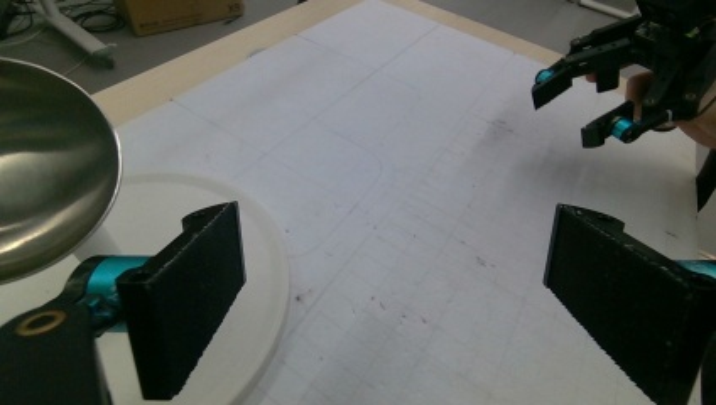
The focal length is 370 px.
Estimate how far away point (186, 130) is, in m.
0.35
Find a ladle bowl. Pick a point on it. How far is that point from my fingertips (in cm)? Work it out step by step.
Where the fingertips would meet: at (389, 226), depth ≈ 11.4 cm
Ladle bowl: at (46, 159), depth ≈ 14.3 cm
Ahead = object depth − fingertip depth = 14.3 − 11.4 = 2.9 cm
Right of the fingertips ≈ -13.2 cm
Down from the fingertips ≈ -2.4 cm
Total distance = √(ahead² + right² + down²) = √(2.9² + (-13.2)² + (-2.4)²) = 13.7 cm
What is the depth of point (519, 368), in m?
0.24
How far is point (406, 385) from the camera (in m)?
0.23
